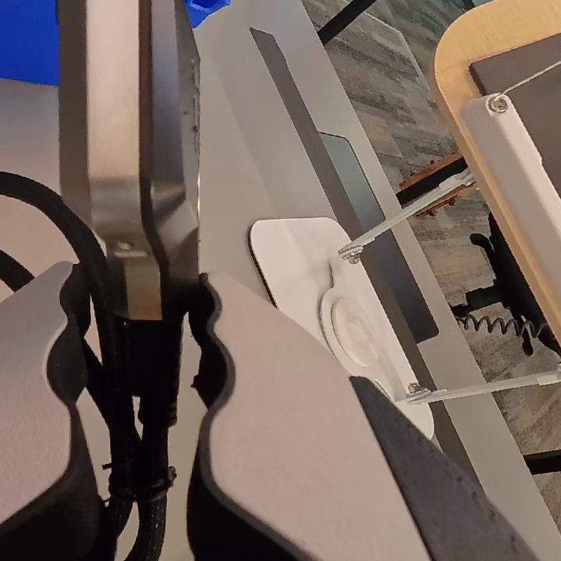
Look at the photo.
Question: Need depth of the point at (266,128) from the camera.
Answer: 54.7 centimetres

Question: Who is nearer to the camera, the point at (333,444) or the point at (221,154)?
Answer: the point at (333,444)

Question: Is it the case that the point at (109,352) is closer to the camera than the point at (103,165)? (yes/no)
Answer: no

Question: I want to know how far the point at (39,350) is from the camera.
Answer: 8.7 centimetres

